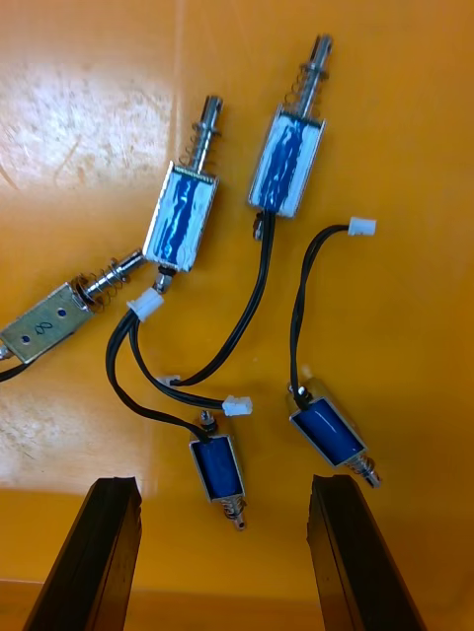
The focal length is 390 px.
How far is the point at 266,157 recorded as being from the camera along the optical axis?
115 millimetres

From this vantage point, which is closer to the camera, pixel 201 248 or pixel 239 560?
pixel 201 248

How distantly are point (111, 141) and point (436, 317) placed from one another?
5.07 inches

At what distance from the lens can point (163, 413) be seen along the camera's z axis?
14.9cm

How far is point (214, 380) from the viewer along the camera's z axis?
0.147 m

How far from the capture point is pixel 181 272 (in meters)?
0.135

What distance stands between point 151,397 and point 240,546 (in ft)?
0.270

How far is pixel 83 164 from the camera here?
0.125m

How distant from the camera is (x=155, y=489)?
0.160 metres

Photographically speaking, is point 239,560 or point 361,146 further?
point 239,560

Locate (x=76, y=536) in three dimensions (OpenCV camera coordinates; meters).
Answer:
(-0.033, 0.050, 0.083)

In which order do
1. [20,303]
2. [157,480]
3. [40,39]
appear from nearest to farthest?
1. [40,39]
2. [20,303]
3. [157,480]

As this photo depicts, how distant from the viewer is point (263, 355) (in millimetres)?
144

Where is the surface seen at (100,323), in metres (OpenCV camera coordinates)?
(-0.046, 0.006, 0.139)

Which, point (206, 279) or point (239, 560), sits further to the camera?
point (239, 560)

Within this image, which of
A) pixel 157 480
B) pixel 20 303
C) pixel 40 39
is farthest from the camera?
pixel 157 480

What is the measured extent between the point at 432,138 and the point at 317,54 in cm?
4.6

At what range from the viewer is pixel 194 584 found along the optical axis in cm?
17.5

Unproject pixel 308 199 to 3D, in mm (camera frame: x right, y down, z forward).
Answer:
(27, -35, 129)

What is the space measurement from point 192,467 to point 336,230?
10.8cm

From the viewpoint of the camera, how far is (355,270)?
136mm

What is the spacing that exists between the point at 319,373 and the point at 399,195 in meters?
0.069

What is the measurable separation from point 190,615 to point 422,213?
0.636 feet
